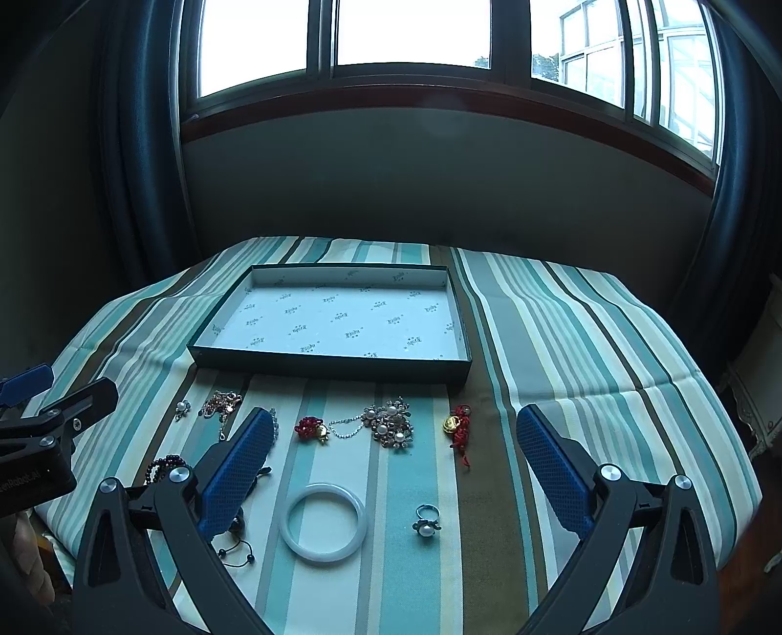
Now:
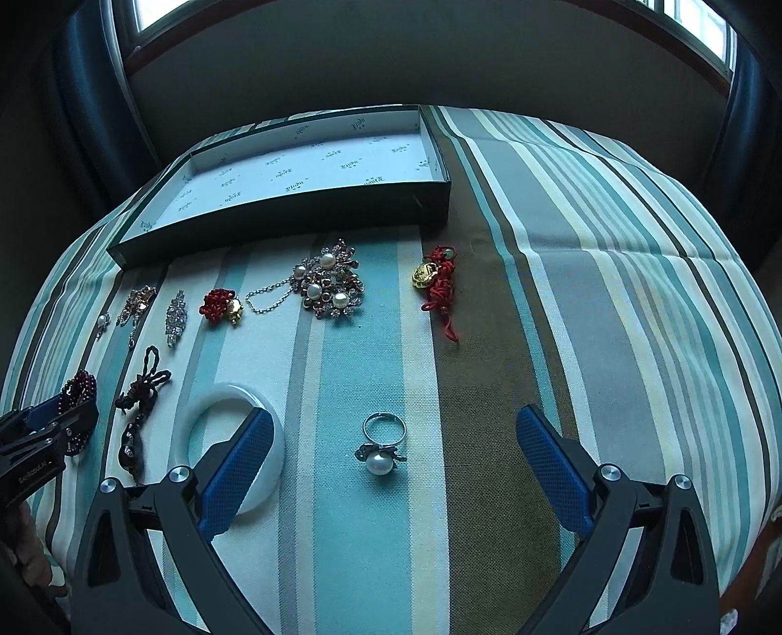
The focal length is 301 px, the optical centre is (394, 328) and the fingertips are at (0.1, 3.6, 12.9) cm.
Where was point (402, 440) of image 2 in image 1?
[437, 519]
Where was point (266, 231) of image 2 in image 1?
[339, 376]
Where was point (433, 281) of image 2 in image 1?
[457, 429]
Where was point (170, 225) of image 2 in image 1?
[260, 353]
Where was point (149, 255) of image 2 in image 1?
[229, 364]
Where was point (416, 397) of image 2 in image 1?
[445, 497]
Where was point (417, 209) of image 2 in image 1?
[447, 377]
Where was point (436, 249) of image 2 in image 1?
[458, 407]
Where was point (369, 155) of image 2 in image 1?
[408, 311]
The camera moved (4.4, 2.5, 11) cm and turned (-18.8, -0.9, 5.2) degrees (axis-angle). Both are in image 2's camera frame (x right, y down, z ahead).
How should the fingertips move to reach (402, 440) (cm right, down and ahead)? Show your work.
In image 1: (437, 519)
Lens distortion: too large to triangulate
Depth by eye ≈ 12.4 cm
Right of the camera ≈ 0.3 cm
Down from the camera ≈ 4.9 cm
From the fingertips = (right, down, depth) - fingertips = (0.3, 4.9, 12.4) - (0.1, 3.6, 12.9) = (0.2, 1.3, -0.5) cm
If I closed now, would that point be between the fingertips? maybe
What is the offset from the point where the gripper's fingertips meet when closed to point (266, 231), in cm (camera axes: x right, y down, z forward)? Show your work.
In image 1: (339, 376)
Lens distortion: too large to triangulate
Depth by eye ≈ 20.5 cm
Right of the camera ≈ -9.7 cm
Down from the camera ≈ -7.3 cm
From the fingertips = (right, down, depth) - fingertips = (-9.7, -7.3, 20.5) - (0.1, 3.6, 12.9) = (-9.8, -10.9, 7.6) cm
If I closed now, would that point be between the fingertips? no
